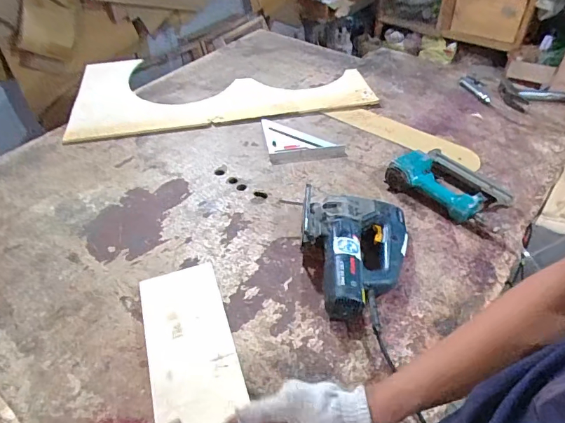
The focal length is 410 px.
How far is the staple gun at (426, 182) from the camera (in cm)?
86.6
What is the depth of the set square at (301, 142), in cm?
104.1
